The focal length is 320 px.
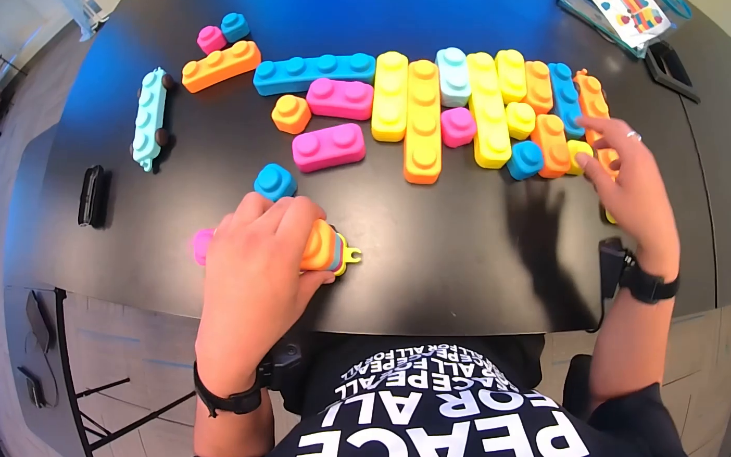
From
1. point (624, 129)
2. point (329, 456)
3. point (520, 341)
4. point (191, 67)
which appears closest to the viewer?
point (329, 456)

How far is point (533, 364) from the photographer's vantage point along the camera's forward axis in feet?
1.640

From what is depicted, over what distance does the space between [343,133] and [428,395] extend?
0.308 m

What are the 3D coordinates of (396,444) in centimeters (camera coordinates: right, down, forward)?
(2.0, 16.1, 20.0)

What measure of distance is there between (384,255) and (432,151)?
0.139 m

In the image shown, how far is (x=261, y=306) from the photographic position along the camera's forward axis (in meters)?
0.228

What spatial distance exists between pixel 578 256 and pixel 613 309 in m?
0.118

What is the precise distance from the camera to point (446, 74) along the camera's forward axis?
40.1 cm

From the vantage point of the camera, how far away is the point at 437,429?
0.208m

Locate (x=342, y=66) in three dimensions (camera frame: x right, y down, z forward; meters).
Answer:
(-0.036, -0.226, 0.406)

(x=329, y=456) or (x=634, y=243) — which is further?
(x=634, y=243)

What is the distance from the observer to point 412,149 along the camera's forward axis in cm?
37.7

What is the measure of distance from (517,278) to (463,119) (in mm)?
221

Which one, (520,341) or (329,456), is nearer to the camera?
(329,456)

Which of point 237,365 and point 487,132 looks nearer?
point 237,365

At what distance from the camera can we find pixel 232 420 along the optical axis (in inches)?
9.94

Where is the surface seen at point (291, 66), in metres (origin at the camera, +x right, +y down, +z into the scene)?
(-0.109, -0.234, 0.411)

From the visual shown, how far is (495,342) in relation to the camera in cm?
48.1

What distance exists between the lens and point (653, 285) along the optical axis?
0.222 m

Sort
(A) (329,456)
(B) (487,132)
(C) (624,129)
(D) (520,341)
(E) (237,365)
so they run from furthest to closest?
(D) (520,341)
(B) (487,132)
(C) (624,129)
(E) (237,365)
(A) (329,456)

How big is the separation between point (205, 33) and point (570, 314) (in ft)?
2.477

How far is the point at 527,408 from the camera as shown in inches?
8.33

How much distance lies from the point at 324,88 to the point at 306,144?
0.282 feet
